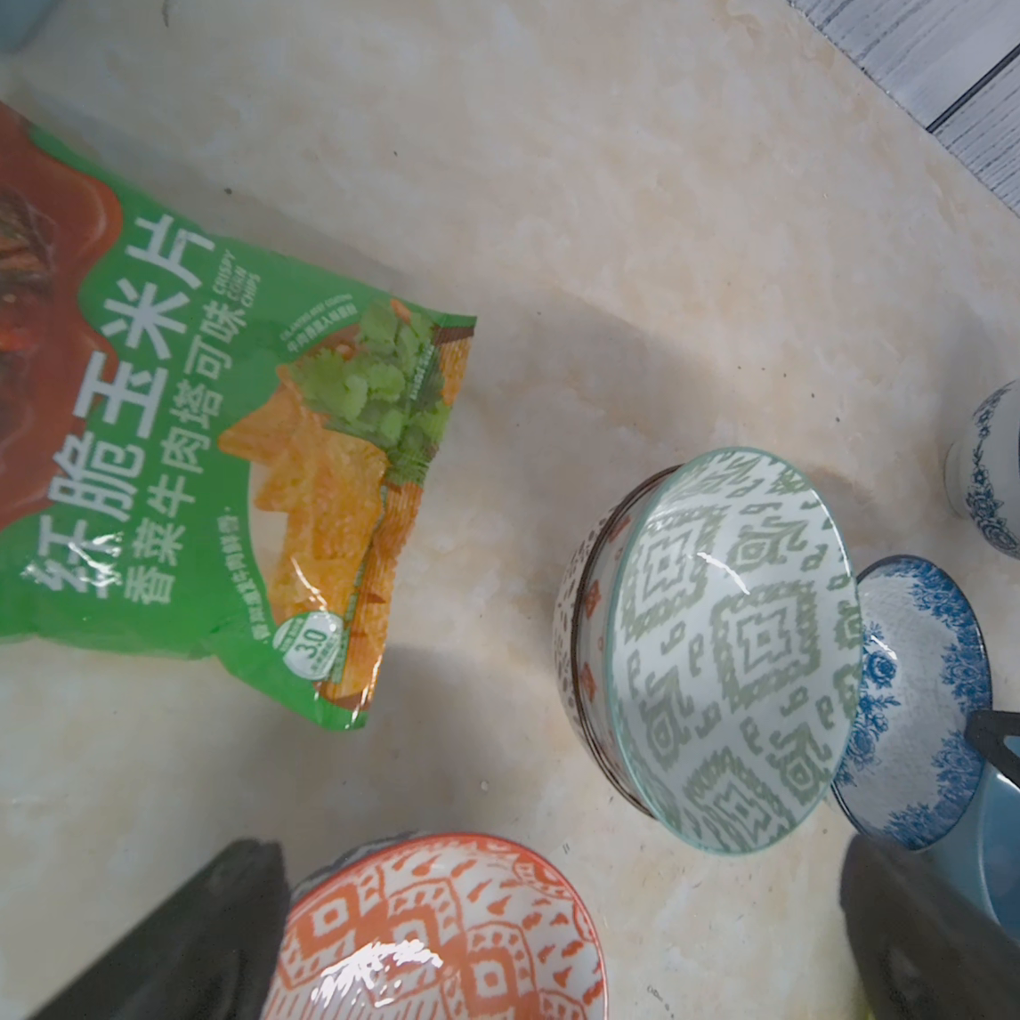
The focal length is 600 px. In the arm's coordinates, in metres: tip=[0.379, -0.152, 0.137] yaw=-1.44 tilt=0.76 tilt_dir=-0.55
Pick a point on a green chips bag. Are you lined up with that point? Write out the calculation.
Green chips bag: pixel (85, 434)
Going straight down, the gripper lands at: (372, 722)
Error right in the picture: about -0.072 m
Error up in the picture: about 0.072 m
Picture right, in the arm's axes = (cos(yaw), sin(yaw)) = (cos(-1.44), sin(-1.44)) = (0.130, -0.991)
Picture up, in the arm's axes = (-sin(yaw), cos(yaw)) = (0.991, 0.130)
Move = error right * picture right + error up * picture up = -0.072 * (0.130, -0.991) + 0.072 * (0.991, 0.130) = (0.062, 0.081) m
New position = tip + move = (0.379, -0.152) + (0.062, 0.081) = (0.441, -0.071) m
Distance to move = sqrt(0.062^2 + 0.081^2) = 0.102 m
Lined up (within 0.02 m)? 0.102 >= 0.02, so no
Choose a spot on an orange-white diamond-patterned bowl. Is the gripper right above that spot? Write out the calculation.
Orange-white diamond-patterned bowl: pixel (436, 933)
Going straight down, the gripper lands at: (372, 722)
Error right in the picture: about 0.029 m
Error up in the picture: about -0.072 m
Picture right, in the arm's axes = (cos(yaw), sin(yaw)) = (cos(-1.44), sin(-1.44)) = (0.130, -0.991)
Picture up, in the arm's axes = (-sin(yaw), cos(yaw)) = (0.991, 0.130)
Move = error right * picture right + error up * picture up = 0.029 * (0.130, -0.991) + (-0.072) * (0.991, 0.130) = (-0.068, -0.038) m
New position = tip + move = (0.379, -0.152) + (-0.068, -0.038) = (0.311, -0.190) m
Distance to move = sqrt((-0.068)^2 + (-0.038)^2) = 0.078 m
Lined up (within 0.02 m)? 0.078 >= 0.02, so no
